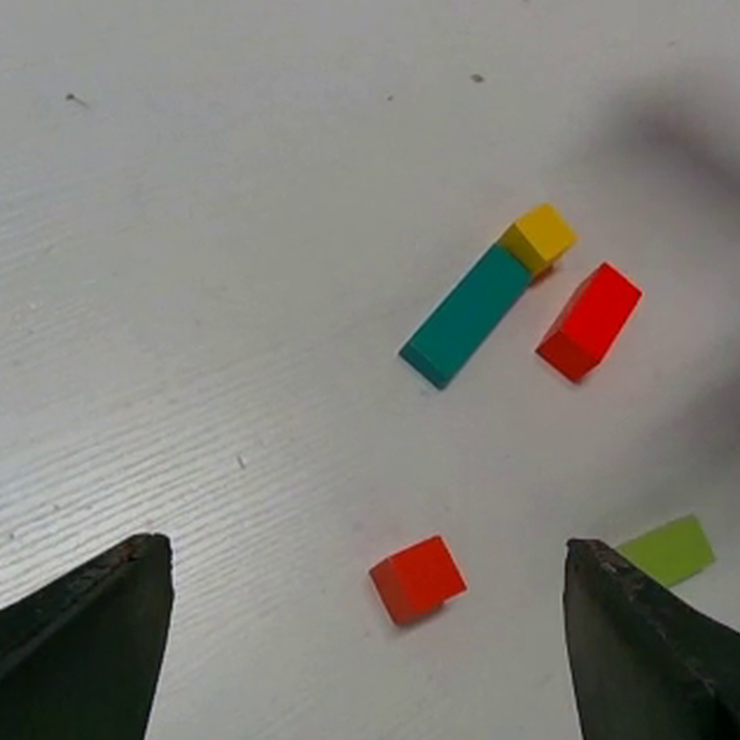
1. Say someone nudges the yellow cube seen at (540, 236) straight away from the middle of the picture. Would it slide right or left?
right
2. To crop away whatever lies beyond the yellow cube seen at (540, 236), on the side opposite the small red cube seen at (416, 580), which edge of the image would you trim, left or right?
right
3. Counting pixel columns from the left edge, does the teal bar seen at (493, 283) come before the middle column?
no
